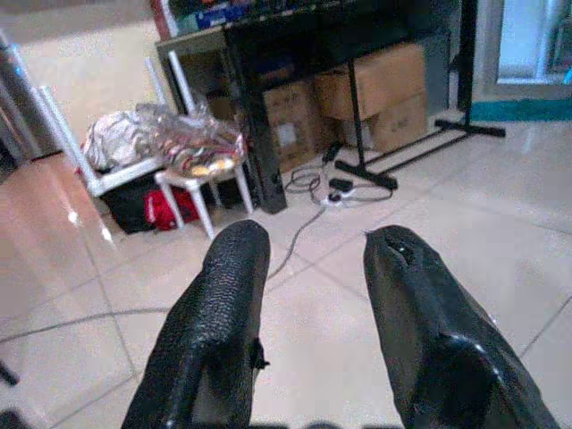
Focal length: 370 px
Tell me the distance from the camera to the point at x=527, y=316. Measure in cm.
Answer: 82 centimetres
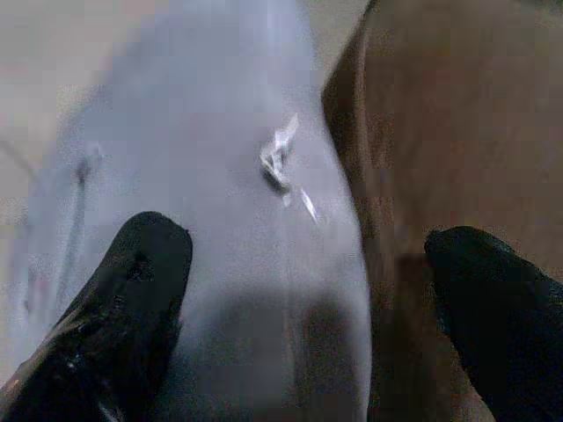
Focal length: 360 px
Tell me the distance from the camera to the point at x=371, y=358. Measure in cm.
Answer: 10 centimetres
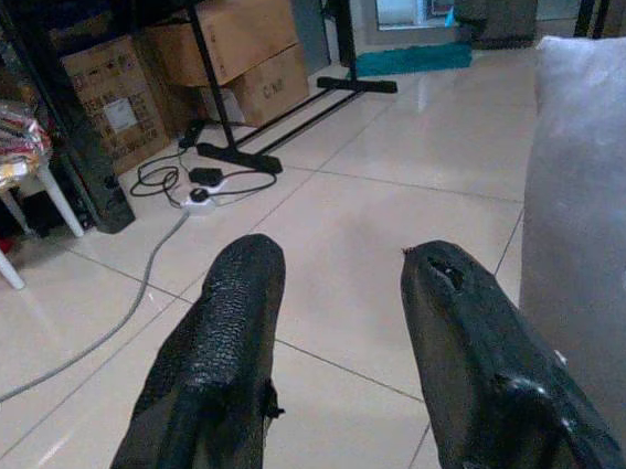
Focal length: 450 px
Tell me the distance from the camera to the point at x=109, y=155. Measure in cm.
Answer: 140 centimetres
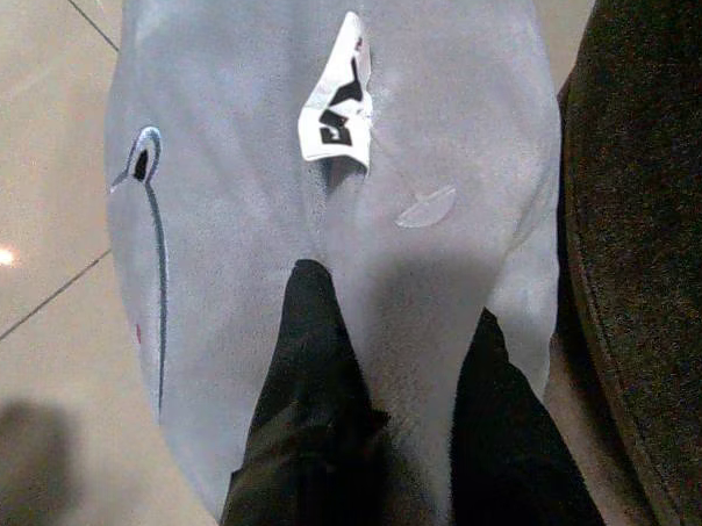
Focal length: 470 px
Tell me the distance from the camera to the point at x=429, y=402. Measure in cm.
Answer: 6 centimetres
